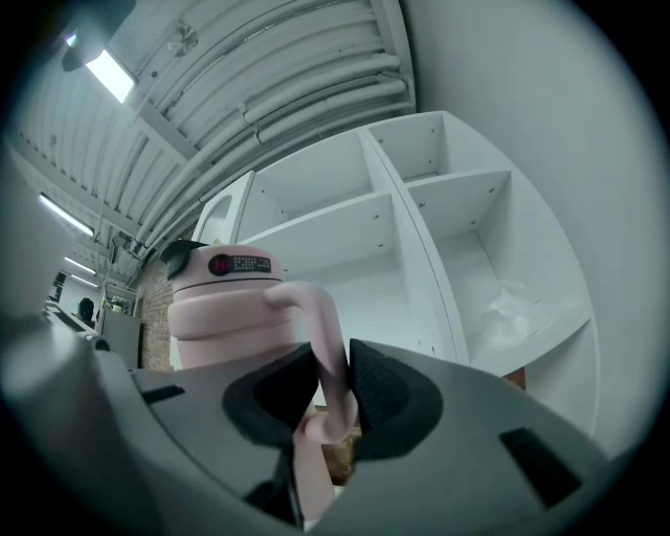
**Question:** Give me the depth of point column 188, row 280. Tell me briefly.
**Answer:** Roughly 3.1 inches from the viewpoint.

**Question:** Give me the depth of point column 258, row 185. Tell me briefly.
**Answer:** Roughly 19.6 inches from the viewpoint.

**Question:** Give me the depth of point column 228, row 347. Tell me briefly.
**Answer:** Roughly 3.1 inches from the viewpoint.

**Question:** Give me the depth of point column 462, row 269. Tell me briefly.
**Answer:** Roughly 14.6 inches from the viewpoint.

**Question:** Give me the depth of point column 290, row 164. Tell me briefly.
**Answer:** Roughly 18.7 inches from the viewpoint.

**Question:** Give me the depth of point column 321, row 316. Tell me briefly.
**Answer:** Roughly 3.4 inches from the viewpoint.

